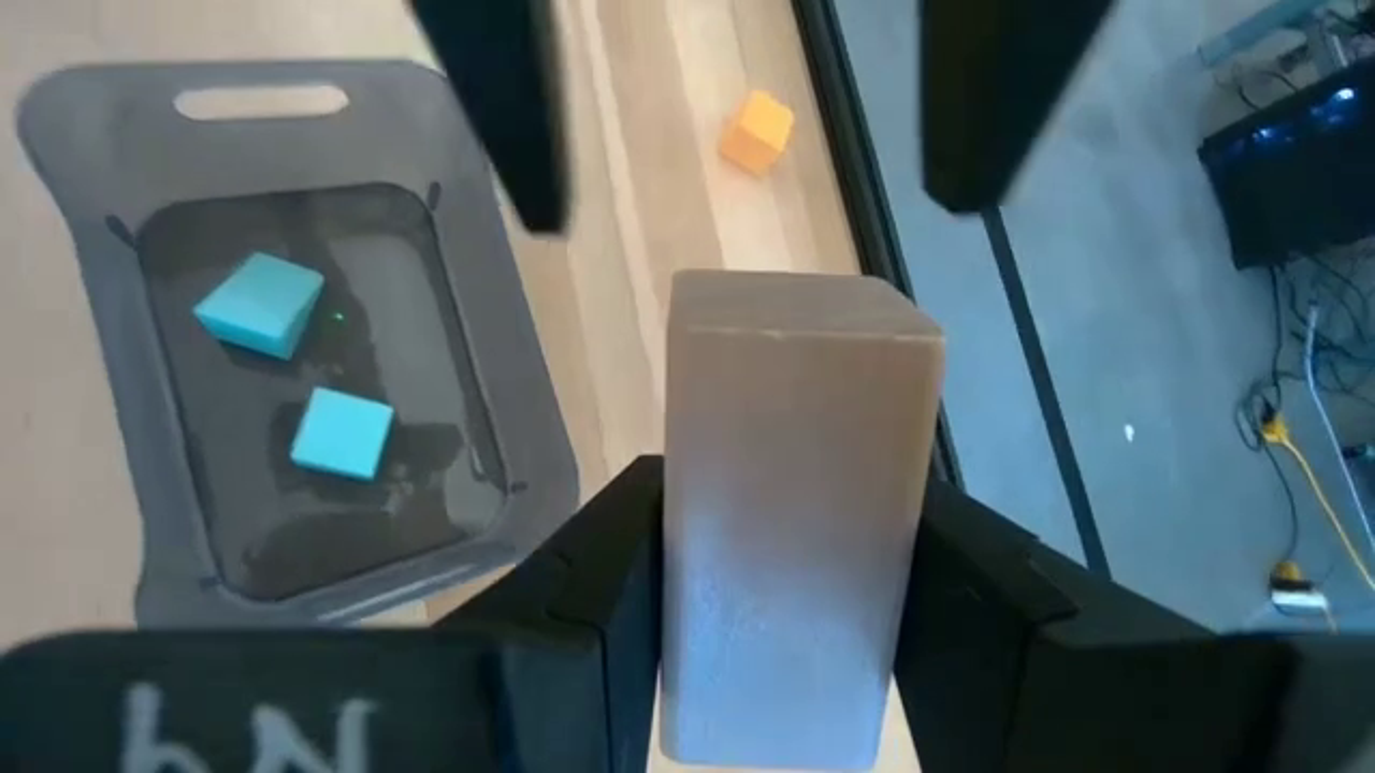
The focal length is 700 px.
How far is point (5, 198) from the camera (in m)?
0.274
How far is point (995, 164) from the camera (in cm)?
6.6
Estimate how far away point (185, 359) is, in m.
0.287
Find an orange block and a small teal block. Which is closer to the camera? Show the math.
Orange block: at (761, 125), depth ≈ 41.0 cm
Small teal block: at (254, 310), depth ≈ 27.2 cm
Depths: 27.2 < 41.0
Closer to the camera: small teal block
